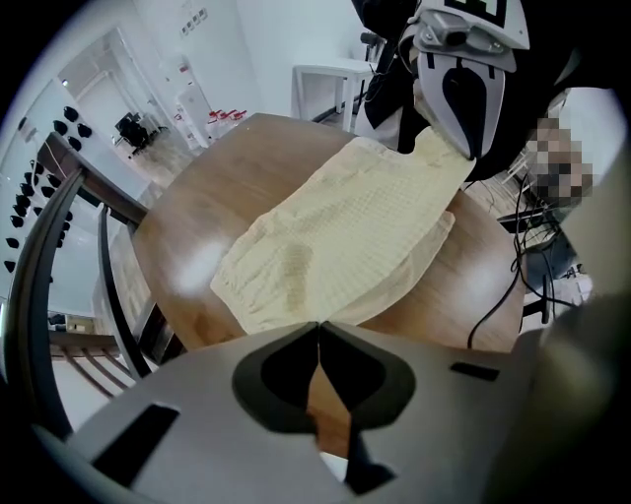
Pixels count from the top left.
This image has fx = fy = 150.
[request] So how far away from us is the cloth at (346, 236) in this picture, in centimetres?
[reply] Estimated at 21.5 cm.
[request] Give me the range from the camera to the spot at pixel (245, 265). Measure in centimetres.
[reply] Depth: 22.2 cm.
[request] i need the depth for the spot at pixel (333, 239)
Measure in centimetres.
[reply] I'd say 21.6 cm.
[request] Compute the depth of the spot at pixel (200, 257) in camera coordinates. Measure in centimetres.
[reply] Somewhere near 24.0 cm.
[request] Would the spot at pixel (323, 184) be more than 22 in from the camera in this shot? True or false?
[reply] False
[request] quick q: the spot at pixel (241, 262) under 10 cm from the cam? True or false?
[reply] False
